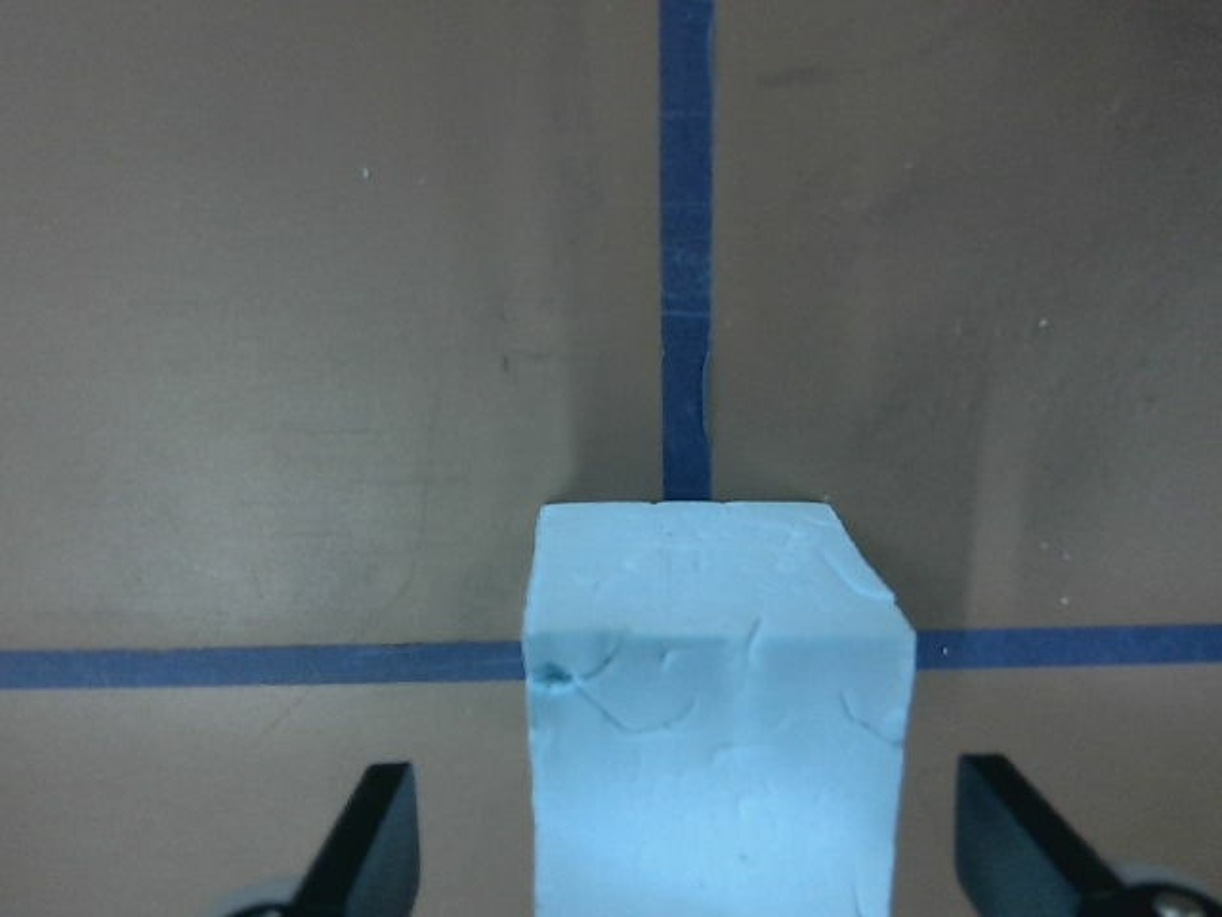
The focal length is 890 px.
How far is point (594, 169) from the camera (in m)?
0.169
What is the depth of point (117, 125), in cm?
16.6
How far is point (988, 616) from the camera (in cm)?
19.7
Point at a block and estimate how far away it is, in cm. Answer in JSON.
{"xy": [718, 650], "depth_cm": 13.4}
